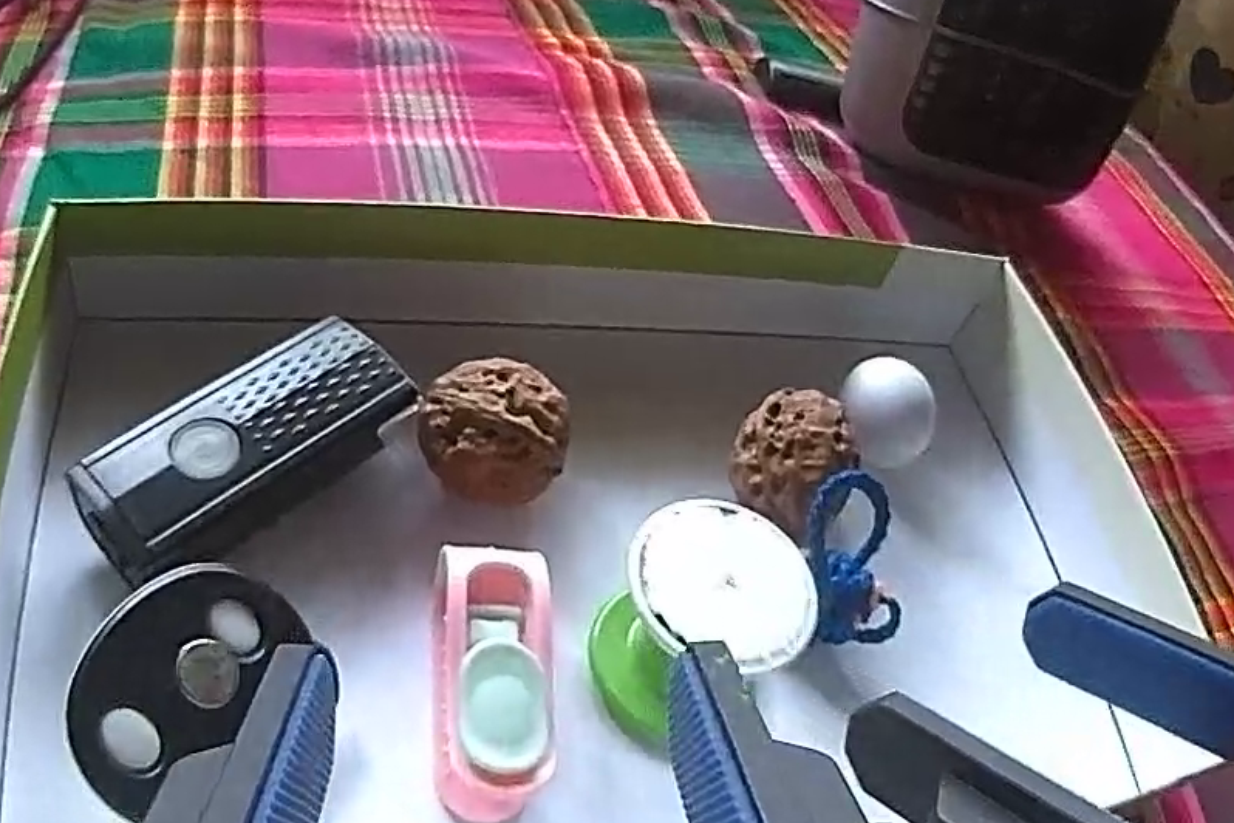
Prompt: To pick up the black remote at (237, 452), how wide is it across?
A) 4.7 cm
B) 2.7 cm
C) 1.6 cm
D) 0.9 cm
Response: B

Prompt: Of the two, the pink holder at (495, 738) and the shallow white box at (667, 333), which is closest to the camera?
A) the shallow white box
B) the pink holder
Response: B

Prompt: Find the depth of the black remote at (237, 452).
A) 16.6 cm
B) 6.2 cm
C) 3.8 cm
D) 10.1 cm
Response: A

